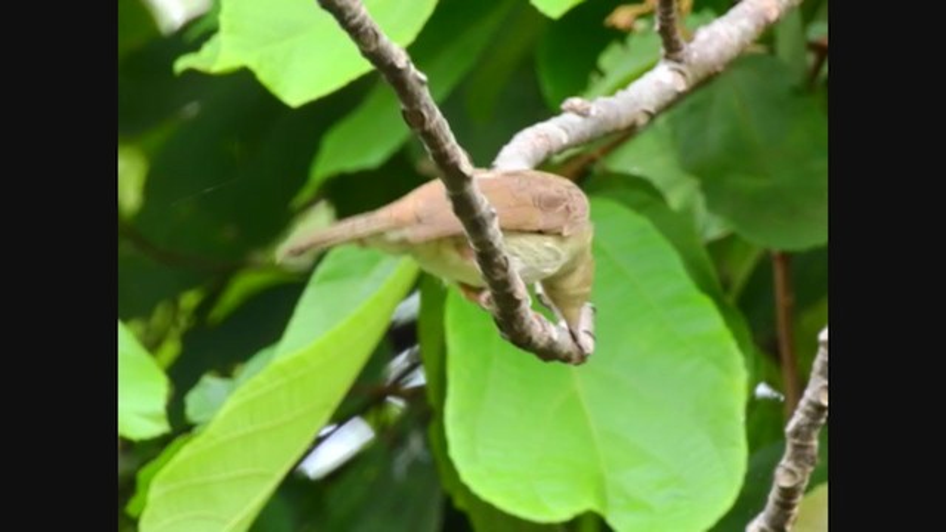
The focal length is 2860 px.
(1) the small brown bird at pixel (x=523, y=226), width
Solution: ~5.2cm
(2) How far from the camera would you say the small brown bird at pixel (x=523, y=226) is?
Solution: ~112.9cm
